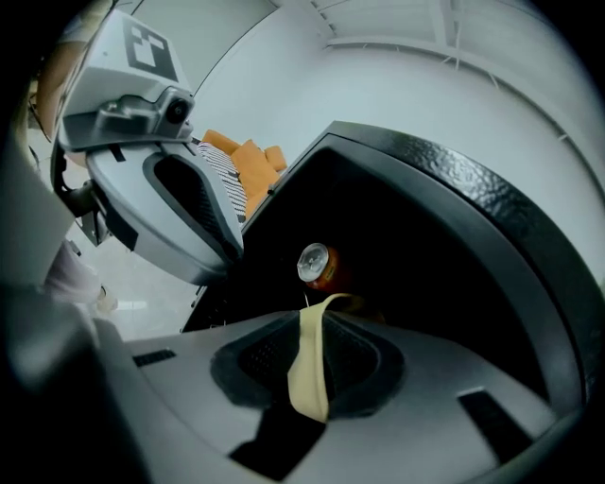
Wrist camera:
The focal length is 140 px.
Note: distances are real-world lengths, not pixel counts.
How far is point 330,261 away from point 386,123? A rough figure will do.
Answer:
113 cm
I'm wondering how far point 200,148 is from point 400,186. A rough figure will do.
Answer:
180 cm
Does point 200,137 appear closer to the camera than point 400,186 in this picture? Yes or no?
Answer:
No
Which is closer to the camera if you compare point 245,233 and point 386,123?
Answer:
Point 245,233
